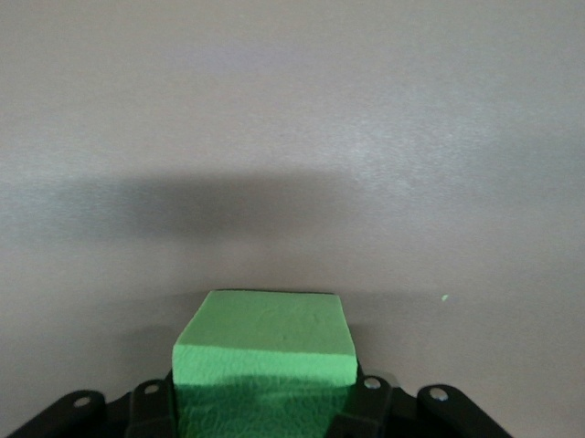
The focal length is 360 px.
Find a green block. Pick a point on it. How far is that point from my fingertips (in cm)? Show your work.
Where the fingertips would meet: pixel (271, 349), depth: about 16.4 cm
Green block: pixel (265, 362), depth: about 11.1 cm
Ahead = object depth - fingertip depth = 11.1 - 16.4 = -5.3 cm
Right of the fingertips: about 0.2 cm
Down from the fingertips: about -1.5 cm
Straight-line distance = sqrt(ahead^2 + right^2 + down^2) = sqrt((-5.3)^2 + 0.2^2 + (-1.5)^2) = 5.5 cm
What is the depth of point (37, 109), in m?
0.159
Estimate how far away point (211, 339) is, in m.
0.116
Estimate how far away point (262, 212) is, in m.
0.164
